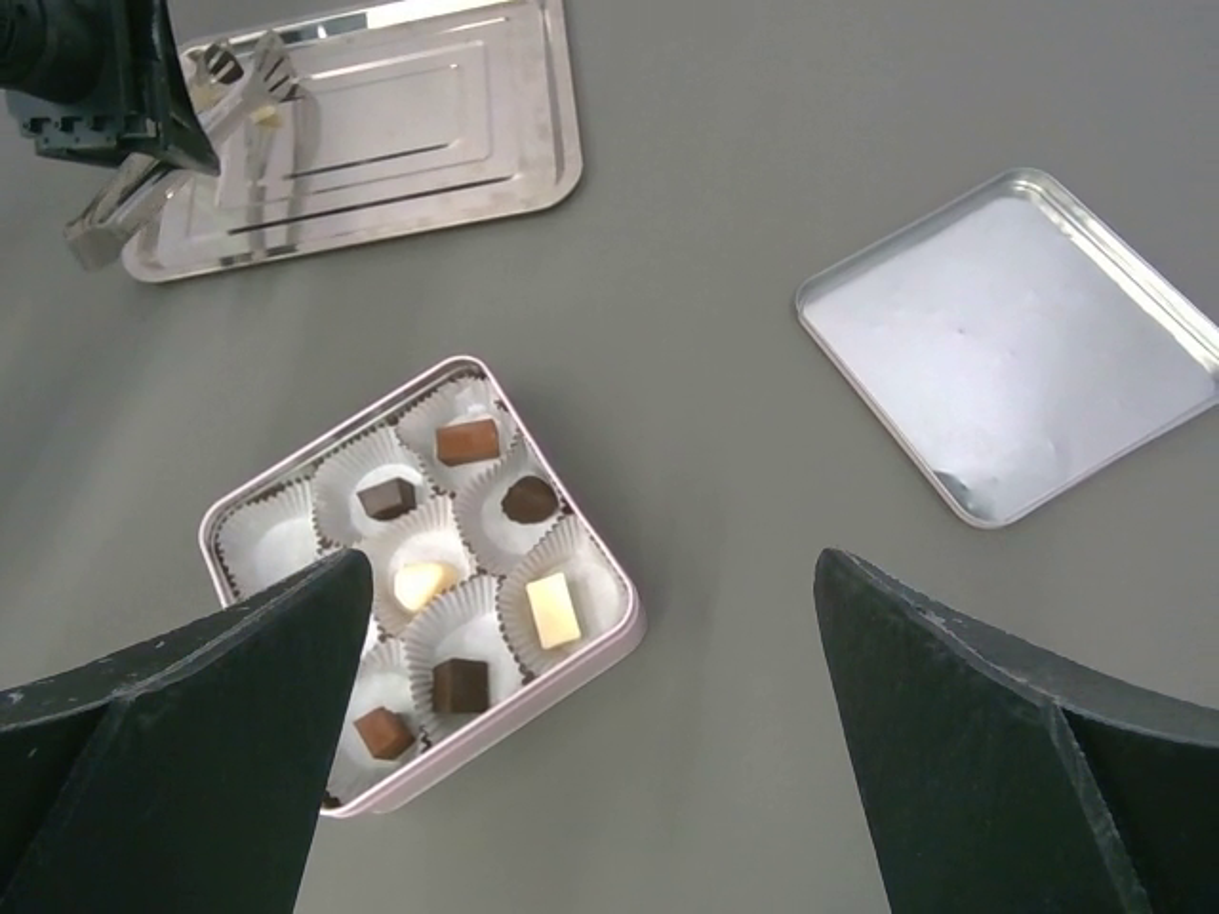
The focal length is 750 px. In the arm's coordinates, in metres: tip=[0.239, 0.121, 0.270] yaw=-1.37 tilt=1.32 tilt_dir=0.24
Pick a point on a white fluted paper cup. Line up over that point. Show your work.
White fluted paper cup: at (568, 551)
Spot straight below the gripper: (667, 718)
Gap right in the image ≈ -0.049 m
Gap up in the image ≈ 0.085 m
Image right, in the arm's axes = (cos(yaw), sin(yaw)) = (cos(-1.37), sin(-1.37)) = (0.199, -0.980)
Image up, in the arm's axes = (-sin(yaw), cos(yaw)) = (0.980, 0.199)
Move = gap right × image right + gap up × image up = -0.049 × (0.199, -0.980) + 0.085 × (0.980, 0.199) = (0.074, 0.065) m
New position = tip + move = (0.239, 0.121) + (0.074, 0.065) = (0.313, 0.186) m
Length of the move = √(0.074² + 0.065²) = 0.098 m
Already lined up (within 0.02 m)? 0.098 ≥ 0.02, so no
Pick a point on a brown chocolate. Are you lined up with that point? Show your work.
Brown chocolate: at (459, 680)
Spot straight below the gripper: (667, 718)
Gap right in the image ≈ -0.103 m
Gap up in the image ≈ 0.018 m
Image right, in the arm's axes = (cos(yaw), sin(yaw)) = (cos(-1.37), sin(-1.37)) = (0.199, -0.980)
Image up, in the arm's axes = (-sin(yaw), cos(yaw)) = (0.980, 0.199)
Move = gap right × image right + gap up × image up = -0.103 × (0.199, -0.980) + 0.018 × (0.980, 0.199) = (-0.003, 0.105) m
New position = tip + move = (0.239, 0.121) + (-0.003, 0.105) = (0.236, 0.226) m
Length of the move = √((-0.003)² + 0.105²) = 0.105 m
Lined up (within 0.02 m)? 0.105 ≥ 0.02, so no
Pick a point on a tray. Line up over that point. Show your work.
Tray: at (1018, 347)
Spot straight below the gripper: (667, 718)
Gap right in the image ≈ 0.214 m
Gap up in the image ≈ 0.202 m
Image right, in the arm's axes = (cos(yaw), sin(yaw)) = (cos(-1.37), sin(-1.37)) = (0.199, -0.980)
Image up, in the arm's axes = (-sin(yaw), cos(yaw)) = (0.980, 0.199)
Move = gap right × image right + gap up × image up = 0.214 × (0.199, -0.980) + 0.202 × (0.980, 0.199) = (0.241, -0.170) m
New position = tip + move = (0.239, 0.121) + (0.241, -0.170) = (0.480, -0.049) m
Length of the move = √(0.241² + (-0.170)²) = 0.295 m
Already lined up (within 0.02 m)? 0.295 ≥ 0.02, so no
